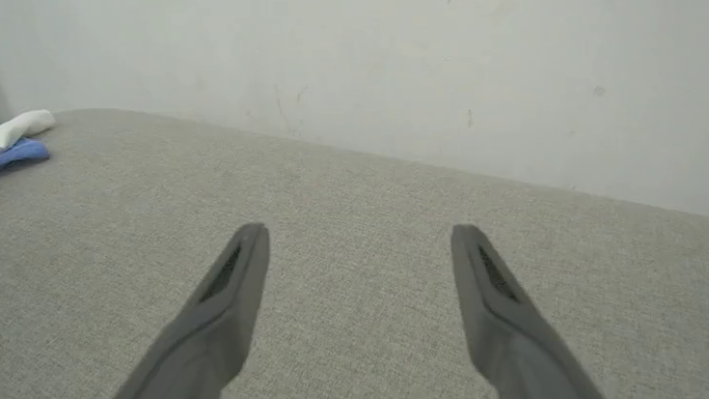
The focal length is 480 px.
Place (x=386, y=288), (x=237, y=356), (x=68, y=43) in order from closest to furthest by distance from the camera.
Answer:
(x=237, y=356), (x=386, y=288), (x=68, y=43)

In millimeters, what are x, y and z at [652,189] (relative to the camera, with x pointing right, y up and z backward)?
(303, 10, -478)

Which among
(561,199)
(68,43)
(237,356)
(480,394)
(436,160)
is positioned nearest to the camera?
(237,356)

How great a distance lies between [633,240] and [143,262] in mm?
312

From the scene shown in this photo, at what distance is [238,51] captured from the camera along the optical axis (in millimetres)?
643

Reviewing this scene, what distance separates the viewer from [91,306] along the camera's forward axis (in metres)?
0.26

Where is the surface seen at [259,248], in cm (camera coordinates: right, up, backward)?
(-2.1, -1.1, -10.5)

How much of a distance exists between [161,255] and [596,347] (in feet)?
0.81

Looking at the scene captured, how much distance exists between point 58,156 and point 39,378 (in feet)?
0.94

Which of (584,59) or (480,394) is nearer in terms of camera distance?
(480,394)

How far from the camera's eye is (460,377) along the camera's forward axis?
216mm

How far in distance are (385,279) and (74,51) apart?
2.616 feet

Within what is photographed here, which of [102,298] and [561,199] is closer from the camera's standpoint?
[102,298]

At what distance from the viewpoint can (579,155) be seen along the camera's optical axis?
1.624ft

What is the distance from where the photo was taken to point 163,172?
15.88 inches

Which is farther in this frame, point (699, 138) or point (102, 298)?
point (699, 138)

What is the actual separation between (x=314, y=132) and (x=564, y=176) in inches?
12.63

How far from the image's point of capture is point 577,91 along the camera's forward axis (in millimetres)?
465

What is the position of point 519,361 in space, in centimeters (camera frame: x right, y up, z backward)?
(2.6, -2.5, -7.5)

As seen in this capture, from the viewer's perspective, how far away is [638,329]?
0.24 meters

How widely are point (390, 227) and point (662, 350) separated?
0.16 m

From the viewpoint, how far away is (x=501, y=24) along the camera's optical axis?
46.6 cm

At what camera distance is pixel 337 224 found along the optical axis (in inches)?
12.71
